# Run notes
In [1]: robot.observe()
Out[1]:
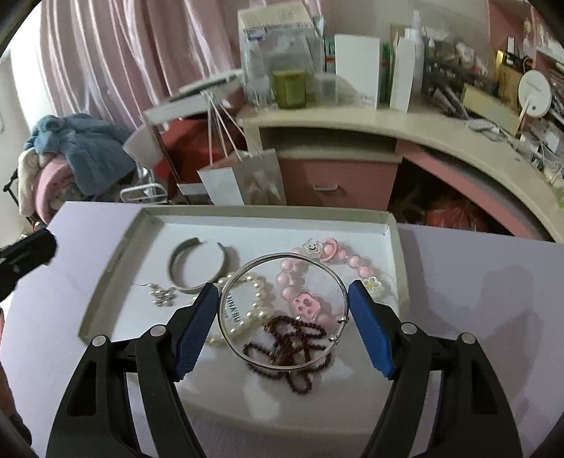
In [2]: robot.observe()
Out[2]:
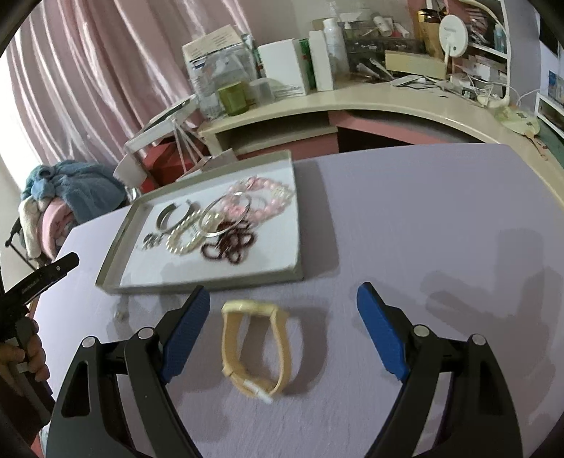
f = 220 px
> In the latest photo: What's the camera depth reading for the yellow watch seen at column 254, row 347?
Roughly 166 millimeters.
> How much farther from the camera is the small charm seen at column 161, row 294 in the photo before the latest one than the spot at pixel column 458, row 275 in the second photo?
42 millimeters.
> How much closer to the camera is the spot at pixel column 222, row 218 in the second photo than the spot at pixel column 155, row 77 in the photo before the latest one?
362 millimeters.
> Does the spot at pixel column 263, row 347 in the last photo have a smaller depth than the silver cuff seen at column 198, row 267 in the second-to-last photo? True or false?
True.
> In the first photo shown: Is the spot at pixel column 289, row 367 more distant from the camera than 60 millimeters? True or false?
True.
